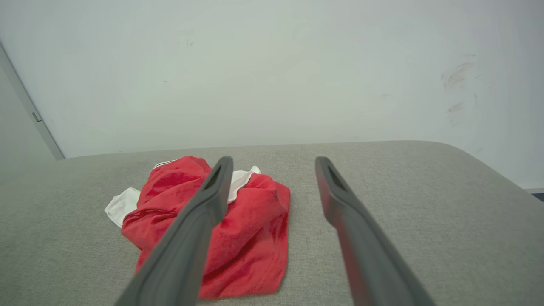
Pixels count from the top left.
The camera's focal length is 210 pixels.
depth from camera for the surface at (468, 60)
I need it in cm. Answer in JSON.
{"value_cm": 51.8}
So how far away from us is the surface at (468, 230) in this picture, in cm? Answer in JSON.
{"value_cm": 23.6}
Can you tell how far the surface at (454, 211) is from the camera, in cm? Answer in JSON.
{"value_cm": 26.5}
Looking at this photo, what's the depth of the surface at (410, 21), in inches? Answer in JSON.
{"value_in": 19.6}
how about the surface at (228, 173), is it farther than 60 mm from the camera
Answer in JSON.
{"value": true}
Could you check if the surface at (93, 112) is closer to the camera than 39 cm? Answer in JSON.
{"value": false}
